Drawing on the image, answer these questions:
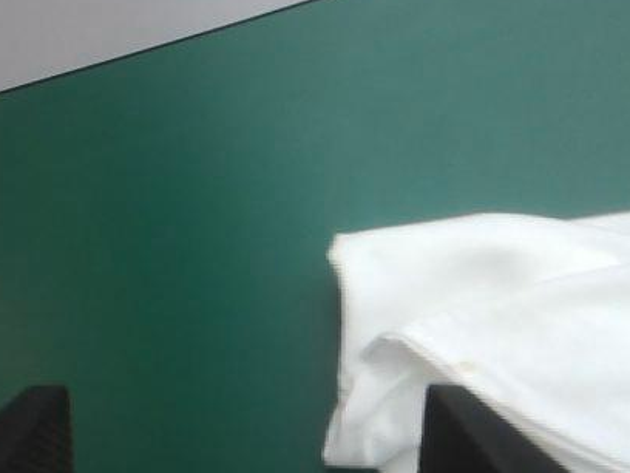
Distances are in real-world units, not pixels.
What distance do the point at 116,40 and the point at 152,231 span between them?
4.89 inches

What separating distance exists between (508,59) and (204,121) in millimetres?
139

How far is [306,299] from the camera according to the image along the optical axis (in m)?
0.307

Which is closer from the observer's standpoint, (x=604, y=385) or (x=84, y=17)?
(x=604, y=385)

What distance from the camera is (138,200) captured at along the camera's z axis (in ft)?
1.105

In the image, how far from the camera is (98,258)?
1.066ft

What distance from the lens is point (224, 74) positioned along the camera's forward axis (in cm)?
36.5

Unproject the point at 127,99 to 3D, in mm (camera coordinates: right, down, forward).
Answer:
(-91, -66, 364)

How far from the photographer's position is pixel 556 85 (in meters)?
0.342

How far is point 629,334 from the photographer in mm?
286

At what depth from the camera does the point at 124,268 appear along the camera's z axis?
32.2cm

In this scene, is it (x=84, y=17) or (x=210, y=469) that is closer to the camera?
(x=210, y=469)

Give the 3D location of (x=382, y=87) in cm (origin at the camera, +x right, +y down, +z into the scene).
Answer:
(3.0, -6.8, 35.1)

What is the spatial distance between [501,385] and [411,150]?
0.108 meters

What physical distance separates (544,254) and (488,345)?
0.044 meters

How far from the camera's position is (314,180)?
33.3 centimetres

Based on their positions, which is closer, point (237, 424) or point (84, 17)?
point (237, 424)

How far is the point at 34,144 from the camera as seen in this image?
0.357 m

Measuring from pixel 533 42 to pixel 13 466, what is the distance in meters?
0.317

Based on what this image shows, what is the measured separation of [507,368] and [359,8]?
18.9cm

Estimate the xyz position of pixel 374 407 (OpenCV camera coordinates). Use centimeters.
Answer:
(2.1, 6.1, 27.7)
